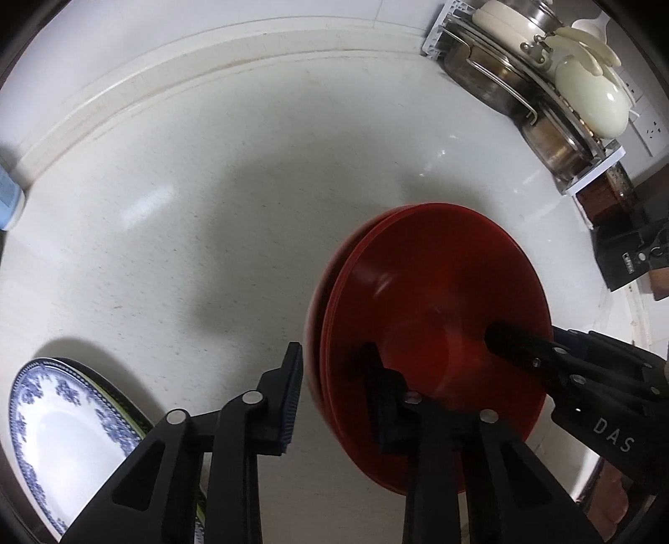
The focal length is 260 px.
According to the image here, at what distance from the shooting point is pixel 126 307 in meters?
0.134

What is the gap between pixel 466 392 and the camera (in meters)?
0.131

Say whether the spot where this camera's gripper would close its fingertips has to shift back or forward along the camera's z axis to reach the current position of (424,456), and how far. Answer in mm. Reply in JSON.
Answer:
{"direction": "back", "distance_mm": 79}

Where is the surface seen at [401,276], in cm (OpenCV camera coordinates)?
(3.6, -0.4, 12.9)

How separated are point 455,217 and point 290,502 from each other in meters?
0.190

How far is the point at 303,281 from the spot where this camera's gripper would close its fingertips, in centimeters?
5.2

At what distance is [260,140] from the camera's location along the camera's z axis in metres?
0.192

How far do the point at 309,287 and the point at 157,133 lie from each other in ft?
0.718

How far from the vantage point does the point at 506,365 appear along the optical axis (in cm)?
11.8

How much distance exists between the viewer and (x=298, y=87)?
0.226 m

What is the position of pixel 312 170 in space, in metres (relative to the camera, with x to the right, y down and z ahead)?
(-0.015, -0.092, 0.191)

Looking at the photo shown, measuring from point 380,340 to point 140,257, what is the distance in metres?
0.170

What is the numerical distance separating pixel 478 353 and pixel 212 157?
0.800 feet

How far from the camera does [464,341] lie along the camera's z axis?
14.0 centimetres

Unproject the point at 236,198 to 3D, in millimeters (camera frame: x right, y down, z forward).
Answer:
(-69, -63, 172)

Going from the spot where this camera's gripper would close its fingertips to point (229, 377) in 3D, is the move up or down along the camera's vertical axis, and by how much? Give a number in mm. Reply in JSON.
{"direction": "down", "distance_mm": 21}

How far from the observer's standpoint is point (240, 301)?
152 mm

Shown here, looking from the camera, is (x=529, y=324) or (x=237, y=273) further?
(x=237, y=273)

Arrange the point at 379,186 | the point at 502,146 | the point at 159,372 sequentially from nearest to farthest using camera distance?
the point at 159,372 → the point at 379,186 → the point at 502,146

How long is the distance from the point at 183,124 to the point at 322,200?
0.167 metres

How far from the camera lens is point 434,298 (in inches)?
5.48

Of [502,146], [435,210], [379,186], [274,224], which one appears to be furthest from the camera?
[502,146]

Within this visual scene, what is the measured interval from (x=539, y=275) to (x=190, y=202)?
1.124 ft

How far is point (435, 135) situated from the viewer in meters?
0.242

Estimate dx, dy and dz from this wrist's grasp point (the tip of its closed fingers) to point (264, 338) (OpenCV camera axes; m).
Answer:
(-0.040, -0.002, 0.018)

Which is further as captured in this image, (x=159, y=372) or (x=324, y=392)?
(x=159, y=372)

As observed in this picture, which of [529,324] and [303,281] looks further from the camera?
[303,281]
